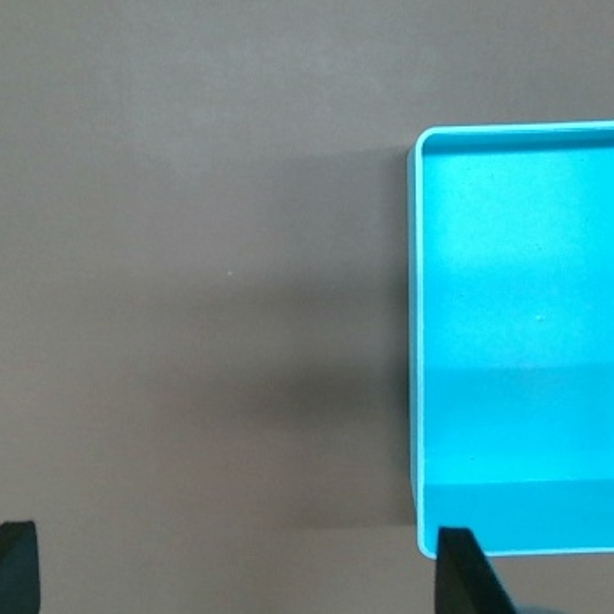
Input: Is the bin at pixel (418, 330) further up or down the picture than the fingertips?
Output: Up.
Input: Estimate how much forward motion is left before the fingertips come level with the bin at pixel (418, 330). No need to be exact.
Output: About 13 in.
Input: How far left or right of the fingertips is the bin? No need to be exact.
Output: Right: 4 in.
